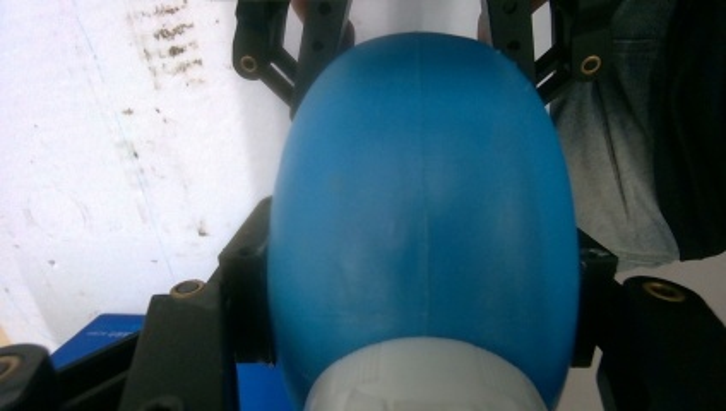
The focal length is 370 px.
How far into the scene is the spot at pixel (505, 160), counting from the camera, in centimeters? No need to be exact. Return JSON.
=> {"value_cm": 7}
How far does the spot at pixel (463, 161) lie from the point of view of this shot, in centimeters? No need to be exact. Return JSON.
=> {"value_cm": 7}
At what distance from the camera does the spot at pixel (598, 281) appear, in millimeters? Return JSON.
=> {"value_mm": 76}
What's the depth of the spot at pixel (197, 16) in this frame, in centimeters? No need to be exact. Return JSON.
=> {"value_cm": 23}
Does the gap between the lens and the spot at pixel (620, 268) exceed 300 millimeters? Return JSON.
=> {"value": true}
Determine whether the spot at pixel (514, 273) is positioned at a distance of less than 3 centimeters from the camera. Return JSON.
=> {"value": false}
